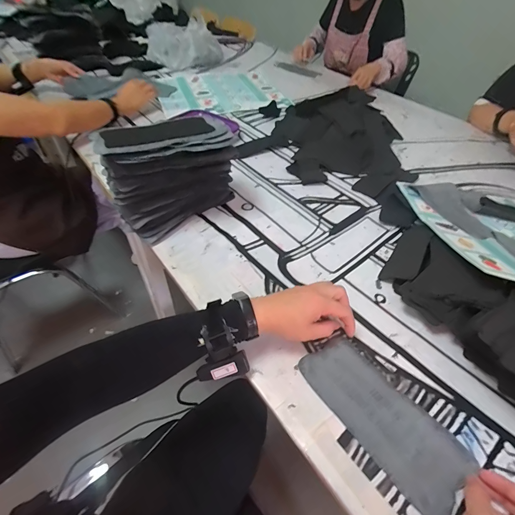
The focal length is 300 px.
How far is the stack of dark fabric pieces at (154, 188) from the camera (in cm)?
58.5
